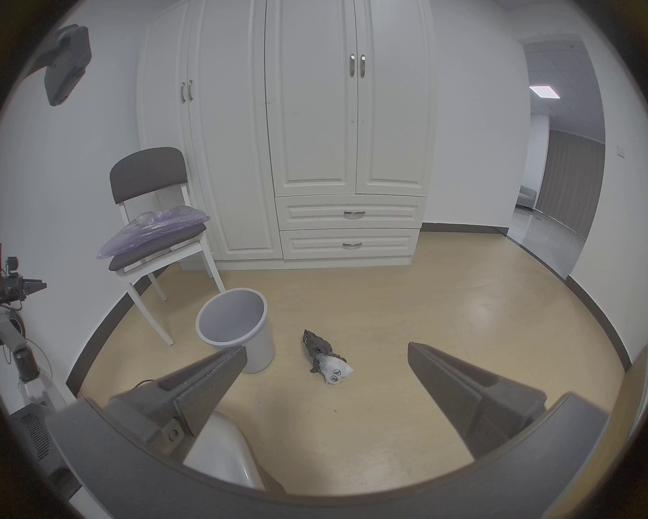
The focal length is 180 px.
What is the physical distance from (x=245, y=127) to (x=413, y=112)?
770 millimetres

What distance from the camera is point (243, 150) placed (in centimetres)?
69.2

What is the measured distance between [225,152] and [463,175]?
5.988ft

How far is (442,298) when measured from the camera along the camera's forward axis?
2.677 feet

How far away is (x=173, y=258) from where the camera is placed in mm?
516

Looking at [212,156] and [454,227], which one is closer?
[212,156]

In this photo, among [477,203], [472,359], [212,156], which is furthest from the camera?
[477,203]

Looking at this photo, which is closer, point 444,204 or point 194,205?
point 194,205

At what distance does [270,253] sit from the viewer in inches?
39.44

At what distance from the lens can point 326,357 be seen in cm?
53.0

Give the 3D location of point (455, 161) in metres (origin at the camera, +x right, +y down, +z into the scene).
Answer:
(1.135, -0.843, 1.177)

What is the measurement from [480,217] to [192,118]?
243.8cm

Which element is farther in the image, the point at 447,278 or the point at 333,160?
the point at 447,278

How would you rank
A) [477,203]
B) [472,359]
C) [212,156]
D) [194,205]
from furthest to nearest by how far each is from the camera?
[477,203] → [194,205] → [212,156] → [472,359]

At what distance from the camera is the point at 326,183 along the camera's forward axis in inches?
31.41

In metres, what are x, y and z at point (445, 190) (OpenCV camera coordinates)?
(1.080, -0.613, 1.321)

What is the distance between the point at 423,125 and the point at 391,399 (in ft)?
3.67

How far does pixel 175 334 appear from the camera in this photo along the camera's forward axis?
0.63 metres

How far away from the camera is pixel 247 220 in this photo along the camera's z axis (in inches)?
34.86

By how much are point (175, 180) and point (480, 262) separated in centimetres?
202.2

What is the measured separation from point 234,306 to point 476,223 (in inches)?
86.53

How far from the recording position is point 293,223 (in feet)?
2.96

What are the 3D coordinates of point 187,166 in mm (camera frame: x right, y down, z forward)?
(-706, -478, 697)
